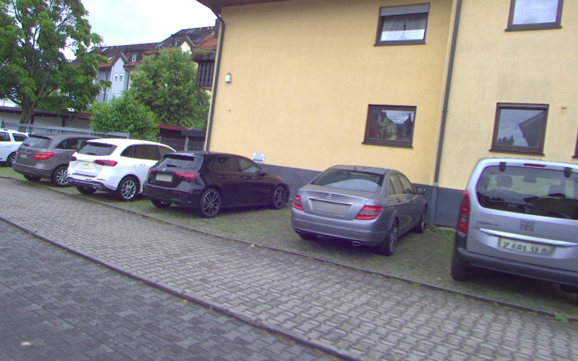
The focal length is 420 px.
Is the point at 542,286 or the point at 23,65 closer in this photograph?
the point at 542,286

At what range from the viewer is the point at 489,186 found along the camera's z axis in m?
5.87

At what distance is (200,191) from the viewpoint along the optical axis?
29.9ft

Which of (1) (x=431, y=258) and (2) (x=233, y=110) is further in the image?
(2) (x=233, y=110)

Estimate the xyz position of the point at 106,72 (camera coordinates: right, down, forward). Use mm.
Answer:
(-27091, -15458, 60817)

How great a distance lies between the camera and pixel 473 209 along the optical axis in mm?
5921

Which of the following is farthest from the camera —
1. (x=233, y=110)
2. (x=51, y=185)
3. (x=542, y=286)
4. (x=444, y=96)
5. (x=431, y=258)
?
(x=233, y=110)

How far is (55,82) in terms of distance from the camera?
74.1ft

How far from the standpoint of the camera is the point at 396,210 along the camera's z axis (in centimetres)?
730

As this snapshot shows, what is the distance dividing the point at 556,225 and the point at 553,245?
0.24 m

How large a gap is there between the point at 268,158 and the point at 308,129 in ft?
5.57

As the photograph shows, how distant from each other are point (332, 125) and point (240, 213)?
4241 mm

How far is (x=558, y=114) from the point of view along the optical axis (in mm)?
9569

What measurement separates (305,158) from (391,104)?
3.10 metres

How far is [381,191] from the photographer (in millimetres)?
7218

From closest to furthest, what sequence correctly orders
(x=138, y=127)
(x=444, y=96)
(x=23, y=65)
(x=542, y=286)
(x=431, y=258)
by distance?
(x=542, y=286)
(x=431, y=258)
(x=444, y=96)
(x=138, y=127)
(x=23, y=65)

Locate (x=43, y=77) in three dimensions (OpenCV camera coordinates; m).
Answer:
(-13.43, -5.41, 22.24)

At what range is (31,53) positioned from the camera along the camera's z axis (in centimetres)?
2255

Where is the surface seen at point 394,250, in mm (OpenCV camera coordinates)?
(1822, 1173, 7382)

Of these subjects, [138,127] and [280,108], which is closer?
[280,108]

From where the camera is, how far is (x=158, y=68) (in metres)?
37.7

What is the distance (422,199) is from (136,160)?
7187mm

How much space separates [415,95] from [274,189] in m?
4.70
